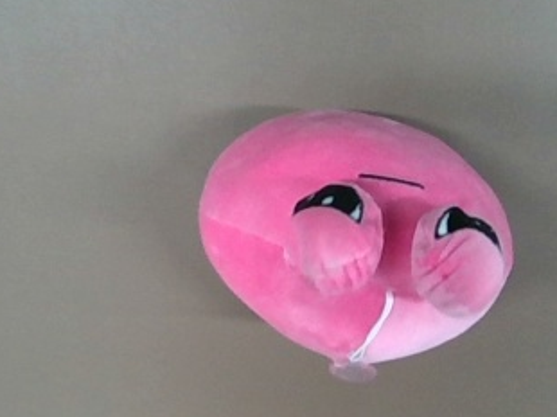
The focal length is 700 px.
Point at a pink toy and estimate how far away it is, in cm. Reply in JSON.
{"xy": [353, 239], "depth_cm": 31.0}
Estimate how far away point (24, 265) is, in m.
0.52
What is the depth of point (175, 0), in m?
0.46
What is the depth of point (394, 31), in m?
0.46
